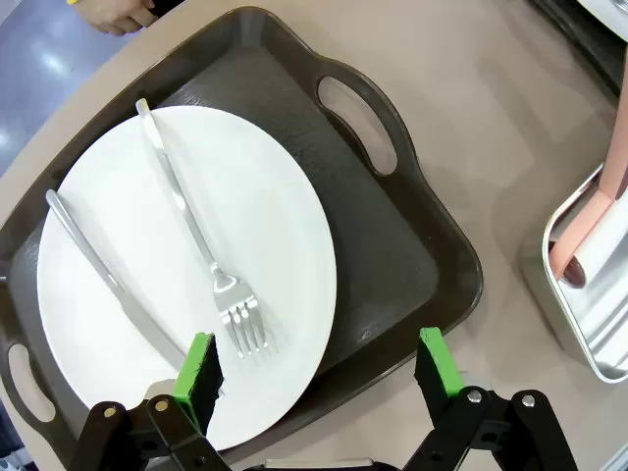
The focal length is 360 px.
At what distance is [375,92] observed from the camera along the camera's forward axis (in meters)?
0.210

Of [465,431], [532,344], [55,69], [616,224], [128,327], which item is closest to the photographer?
[465,431]

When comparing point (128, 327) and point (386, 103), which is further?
point (128, 327)

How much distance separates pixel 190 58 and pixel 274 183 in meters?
0.136

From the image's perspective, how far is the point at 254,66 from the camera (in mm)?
261

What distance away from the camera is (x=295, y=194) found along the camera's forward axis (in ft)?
0.744

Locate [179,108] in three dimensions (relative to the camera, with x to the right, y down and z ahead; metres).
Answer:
(-0.101, -0.100, 0.243)

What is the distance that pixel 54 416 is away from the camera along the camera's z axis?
0.832ft

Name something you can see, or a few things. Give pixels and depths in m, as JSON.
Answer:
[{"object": "fork", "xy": [199, 239], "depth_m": 0.237}, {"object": "plate", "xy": [274, 196], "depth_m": 0.231}]

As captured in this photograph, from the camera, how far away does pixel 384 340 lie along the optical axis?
0.226 metres

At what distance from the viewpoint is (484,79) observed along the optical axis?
24.4 cm

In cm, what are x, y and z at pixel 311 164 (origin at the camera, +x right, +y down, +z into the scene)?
(-0.1, -5.4, 24.9)

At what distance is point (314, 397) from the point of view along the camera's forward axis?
0.713ft

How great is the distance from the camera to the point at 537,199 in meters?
0.229

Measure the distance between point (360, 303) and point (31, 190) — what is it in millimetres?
301

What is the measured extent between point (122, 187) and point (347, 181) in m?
0.175

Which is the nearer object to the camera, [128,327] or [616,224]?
[616,224]

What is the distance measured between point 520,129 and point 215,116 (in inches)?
9.13
